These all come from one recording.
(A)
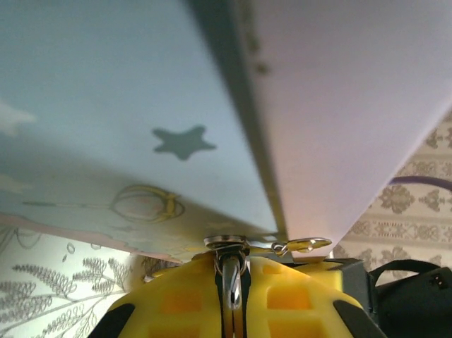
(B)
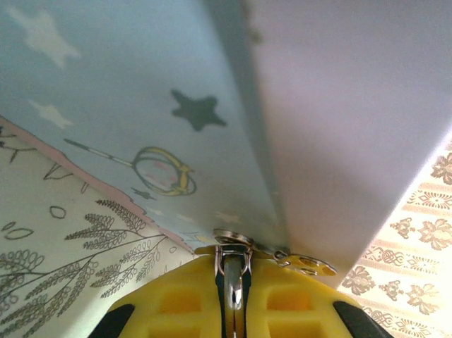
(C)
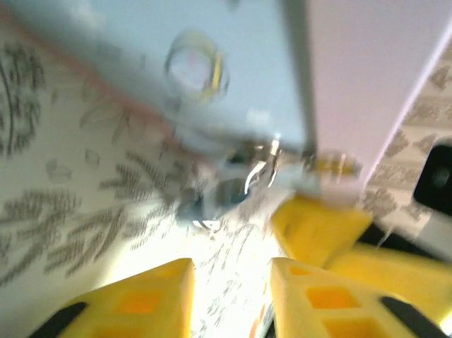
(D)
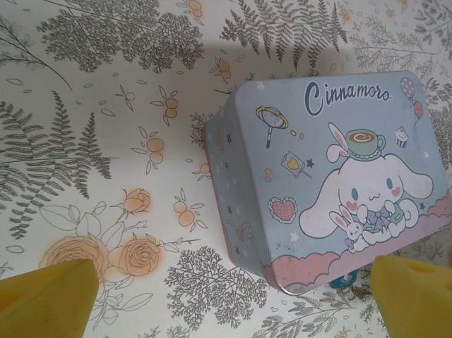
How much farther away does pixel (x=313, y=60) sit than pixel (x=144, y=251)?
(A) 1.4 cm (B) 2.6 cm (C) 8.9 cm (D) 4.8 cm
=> (C)
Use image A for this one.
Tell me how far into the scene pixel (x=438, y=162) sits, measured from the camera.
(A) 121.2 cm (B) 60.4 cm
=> (B)
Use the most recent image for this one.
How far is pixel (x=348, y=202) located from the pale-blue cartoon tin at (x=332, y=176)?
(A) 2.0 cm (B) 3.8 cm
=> (A)
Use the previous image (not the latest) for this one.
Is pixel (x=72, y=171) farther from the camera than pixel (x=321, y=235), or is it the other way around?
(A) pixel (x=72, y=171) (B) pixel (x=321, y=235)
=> (B)
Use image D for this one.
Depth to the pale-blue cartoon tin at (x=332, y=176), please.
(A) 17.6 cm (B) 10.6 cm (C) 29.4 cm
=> (A)
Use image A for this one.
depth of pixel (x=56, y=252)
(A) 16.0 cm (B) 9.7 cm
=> (B)
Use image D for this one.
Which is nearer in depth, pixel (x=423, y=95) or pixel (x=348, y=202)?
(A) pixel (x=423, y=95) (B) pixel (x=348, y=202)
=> (B)
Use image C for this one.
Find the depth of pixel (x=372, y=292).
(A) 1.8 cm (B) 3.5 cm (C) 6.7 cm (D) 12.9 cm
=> (C)
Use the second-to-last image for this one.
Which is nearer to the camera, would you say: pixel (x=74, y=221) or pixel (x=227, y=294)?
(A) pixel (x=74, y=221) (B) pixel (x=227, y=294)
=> (A)
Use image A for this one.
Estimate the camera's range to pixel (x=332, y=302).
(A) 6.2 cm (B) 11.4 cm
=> (A)
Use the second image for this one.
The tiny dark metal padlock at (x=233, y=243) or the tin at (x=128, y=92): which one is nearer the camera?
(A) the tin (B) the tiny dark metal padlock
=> (A)
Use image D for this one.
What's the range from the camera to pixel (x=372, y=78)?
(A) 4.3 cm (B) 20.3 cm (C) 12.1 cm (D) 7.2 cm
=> (B)
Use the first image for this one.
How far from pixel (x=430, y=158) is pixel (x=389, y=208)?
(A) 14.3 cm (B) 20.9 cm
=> (A)
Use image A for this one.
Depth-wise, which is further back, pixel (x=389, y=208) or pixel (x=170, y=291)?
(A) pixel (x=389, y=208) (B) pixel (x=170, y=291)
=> (A)
